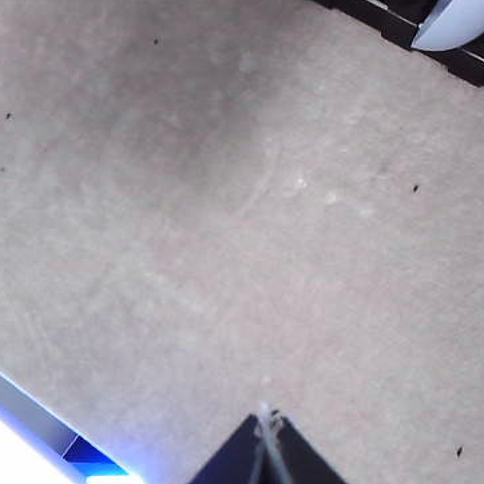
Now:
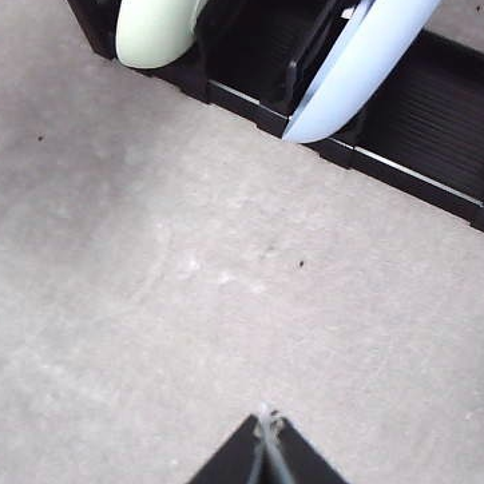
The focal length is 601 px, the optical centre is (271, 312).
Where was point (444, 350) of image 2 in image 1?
out of view
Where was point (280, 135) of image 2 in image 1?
[406, 45]
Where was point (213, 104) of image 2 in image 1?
[335, 9]
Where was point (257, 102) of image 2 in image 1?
[385, 6]
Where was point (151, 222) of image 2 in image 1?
[261, 135]
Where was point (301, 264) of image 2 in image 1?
[415, 188]
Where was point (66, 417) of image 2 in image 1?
[165, 325]
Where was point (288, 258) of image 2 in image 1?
[401, 181]
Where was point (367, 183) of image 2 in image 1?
out of view
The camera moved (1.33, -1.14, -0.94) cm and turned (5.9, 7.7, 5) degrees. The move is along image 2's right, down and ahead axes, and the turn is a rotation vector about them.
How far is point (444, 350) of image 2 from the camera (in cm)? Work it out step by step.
Match in image 1: out of view, so can't triangulate
Estimated depth ≈ 39.6 cm
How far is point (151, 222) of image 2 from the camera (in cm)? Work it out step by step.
Match in image 1: (261, 135)
Lens distortion: small
With the camera's turn undone = (261, 135) rotated by (-5.9, -7.7, -5) degrees = (168, 204)
Shift in y = 204 - 222 = -18 px
Pixels from centre = 204 - 312 = -108 px
Depth = (focal length × move down - pixels from centre × move ahead) / shift = (601 × (-1.14) - (-108) × (-0.94)) / (-18) = (-685.14 - 101.52) / (-18) = -786.66 / (-18) = 43.7 cm
